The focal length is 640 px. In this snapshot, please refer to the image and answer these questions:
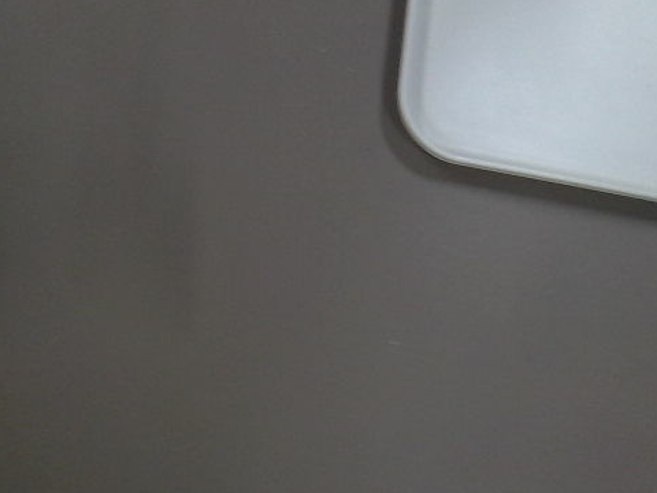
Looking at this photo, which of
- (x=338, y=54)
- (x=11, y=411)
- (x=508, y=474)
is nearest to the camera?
(x=11, y=411)

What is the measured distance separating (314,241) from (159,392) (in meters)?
0.104

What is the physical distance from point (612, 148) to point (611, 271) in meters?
0.066

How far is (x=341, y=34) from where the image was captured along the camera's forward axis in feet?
1.119

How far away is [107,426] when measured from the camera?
28.5 centimetres

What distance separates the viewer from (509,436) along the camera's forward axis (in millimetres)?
320

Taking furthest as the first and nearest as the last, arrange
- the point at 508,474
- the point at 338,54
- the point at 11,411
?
the point at 338,54, the point at 508,474, the point at 11,411

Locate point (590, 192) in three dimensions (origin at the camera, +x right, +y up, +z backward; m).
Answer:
(0.141, 0.029, -0.354)

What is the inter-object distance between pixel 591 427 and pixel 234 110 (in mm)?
243

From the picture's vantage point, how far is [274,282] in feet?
1.021

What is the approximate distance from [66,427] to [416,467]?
0.167m

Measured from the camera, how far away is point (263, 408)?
300 millimetres

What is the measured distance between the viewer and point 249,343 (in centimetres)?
30.4

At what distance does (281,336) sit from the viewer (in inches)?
12.10

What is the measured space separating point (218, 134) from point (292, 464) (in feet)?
0.542

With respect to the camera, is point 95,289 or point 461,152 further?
point 461,152

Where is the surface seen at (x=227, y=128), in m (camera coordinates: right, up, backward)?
(-0.050, 0.059, -0.320)

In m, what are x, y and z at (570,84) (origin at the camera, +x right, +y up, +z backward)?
(0.129, 0.086, -0.353)

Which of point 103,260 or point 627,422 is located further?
point 627,422

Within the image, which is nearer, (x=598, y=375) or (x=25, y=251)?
(x=25, y=251)

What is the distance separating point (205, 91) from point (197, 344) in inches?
4.98

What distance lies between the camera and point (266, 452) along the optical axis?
29.6cm

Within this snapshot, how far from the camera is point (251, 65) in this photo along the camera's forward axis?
1.076ft
